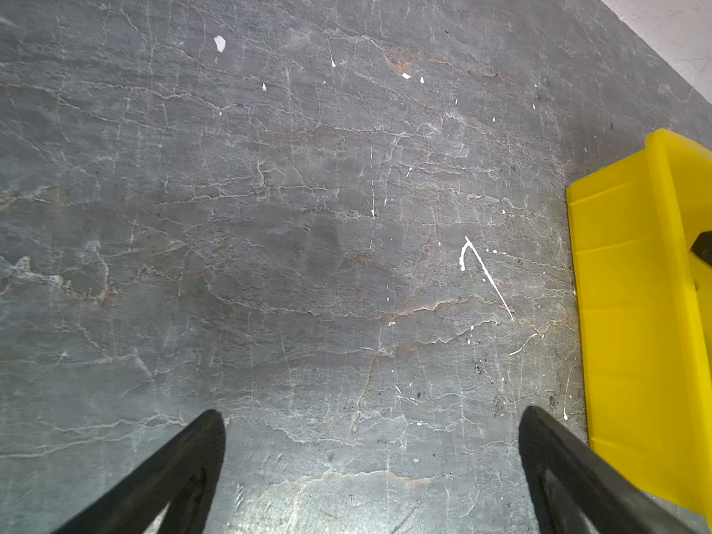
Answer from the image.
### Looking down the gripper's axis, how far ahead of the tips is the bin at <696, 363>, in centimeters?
The bin at <696, 363>: 7.1 centimeters.

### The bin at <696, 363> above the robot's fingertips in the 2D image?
Yes.

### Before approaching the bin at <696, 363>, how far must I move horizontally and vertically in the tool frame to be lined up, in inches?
You'd move 7.6 inches to the right and 1.7 inches down.

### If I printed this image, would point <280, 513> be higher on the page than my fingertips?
No.

